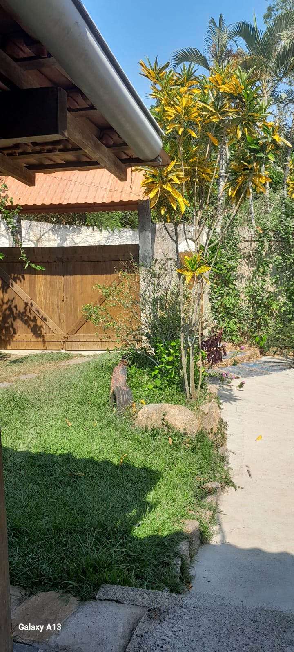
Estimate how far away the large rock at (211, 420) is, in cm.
493.4
